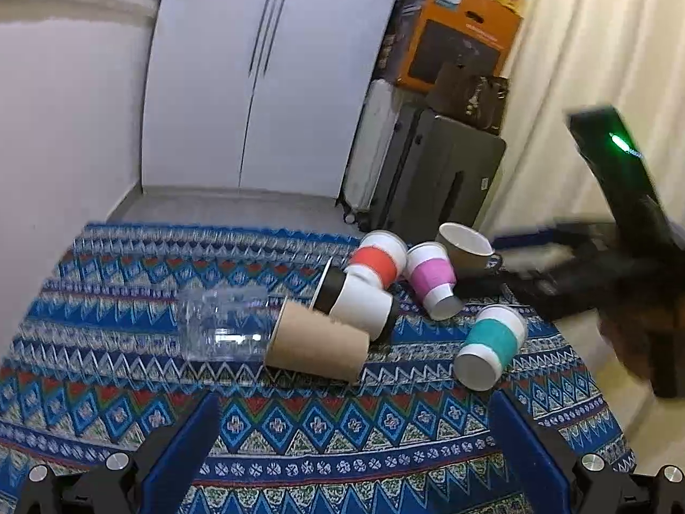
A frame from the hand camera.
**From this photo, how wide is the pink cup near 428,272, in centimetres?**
5.8 centimetres.

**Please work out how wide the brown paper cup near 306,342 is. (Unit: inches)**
2.2 inches.

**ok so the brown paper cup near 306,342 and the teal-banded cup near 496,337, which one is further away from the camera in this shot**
The teal-banded cup.

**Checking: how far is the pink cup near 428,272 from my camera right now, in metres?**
0.429 metres.

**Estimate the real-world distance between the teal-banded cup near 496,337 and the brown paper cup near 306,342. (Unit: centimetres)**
20.7 centimetres.

